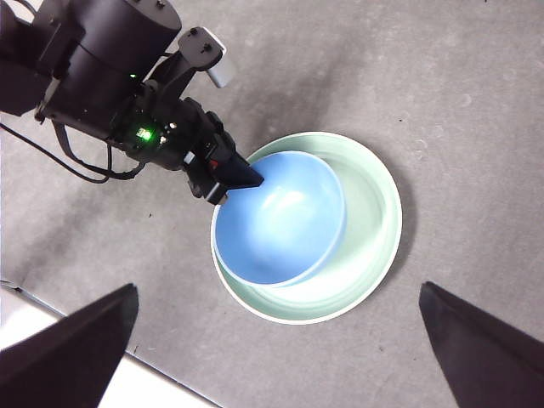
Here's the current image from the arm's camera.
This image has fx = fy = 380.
i need the depth for point x=383, y=372
1) 69.1 cm
2) 33.4 cm
Answer:
2) 33.4 cm
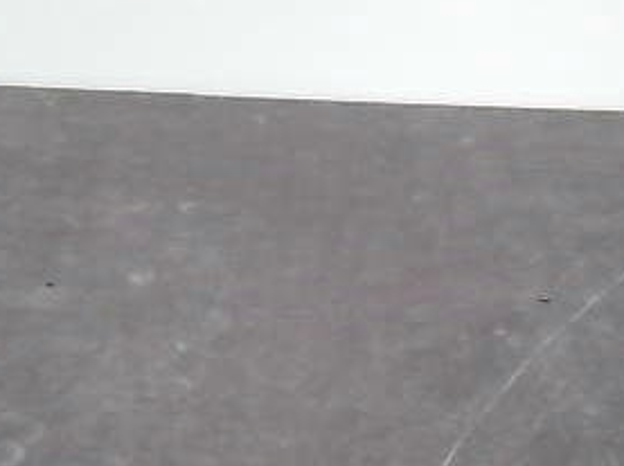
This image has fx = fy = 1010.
i need the depth for point x=66, y=334
1) 88.0 cm
2) 41.4 cm
Answer:
2) 41.4 cm
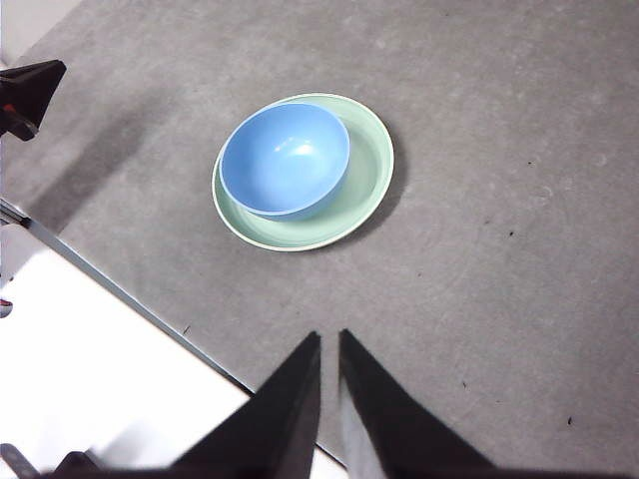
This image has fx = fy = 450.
i need the depth for point x=432, y=328
1) 377.6 cm
2) 40.2 cm
3) 84.8 cm
4) 178.9 cm
Answer:
2) 40.2 cm
